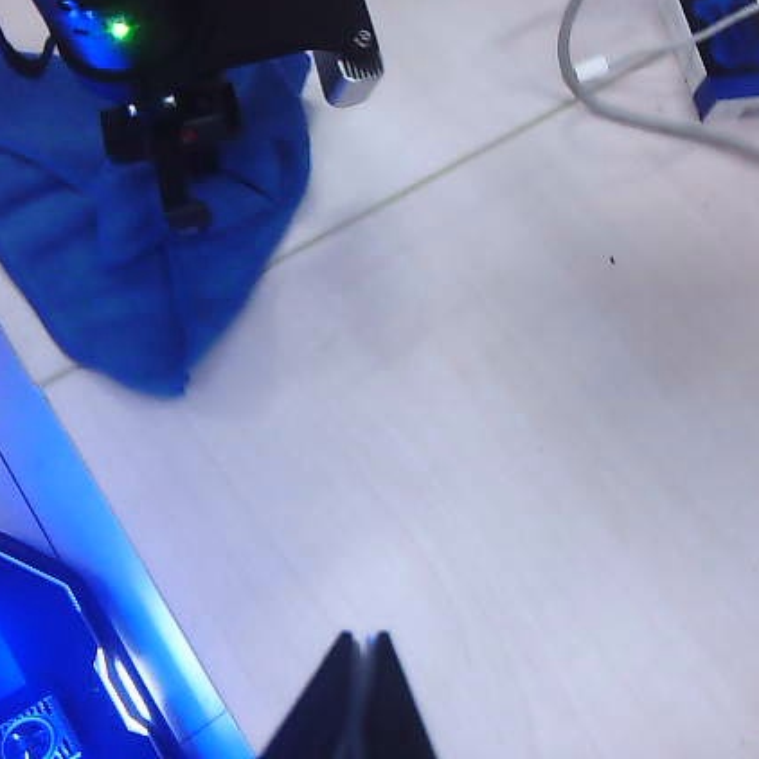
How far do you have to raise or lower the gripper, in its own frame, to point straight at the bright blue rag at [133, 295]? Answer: 0.117 metres down.
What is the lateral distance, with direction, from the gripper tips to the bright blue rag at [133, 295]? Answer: 0.147 metres to the left.
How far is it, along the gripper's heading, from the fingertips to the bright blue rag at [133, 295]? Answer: 0.286 metres.
